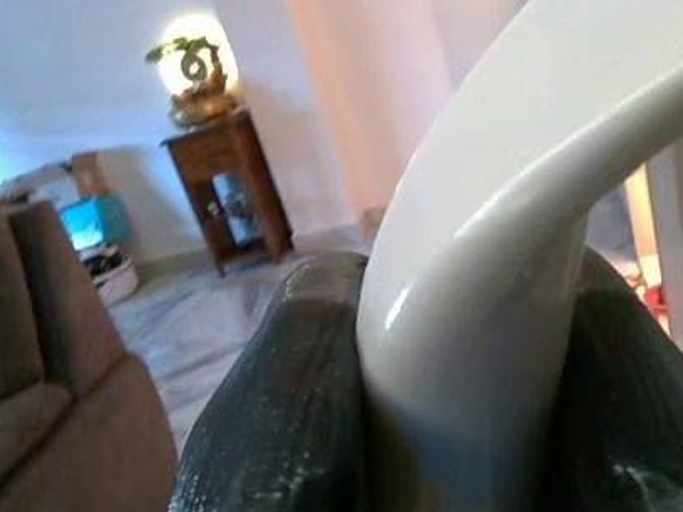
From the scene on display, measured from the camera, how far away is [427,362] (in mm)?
58

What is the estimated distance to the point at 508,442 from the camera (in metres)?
0.063

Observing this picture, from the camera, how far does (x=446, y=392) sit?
0.195 feet

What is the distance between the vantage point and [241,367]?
68 millimetres

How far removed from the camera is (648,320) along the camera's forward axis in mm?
69

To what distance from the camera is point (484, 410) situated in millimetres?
60

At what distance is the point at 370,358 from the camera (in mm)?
63

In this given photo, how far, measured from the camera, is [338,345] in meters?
0.067

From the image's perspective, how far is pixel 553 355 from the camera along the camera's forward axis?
6.0 centimetres
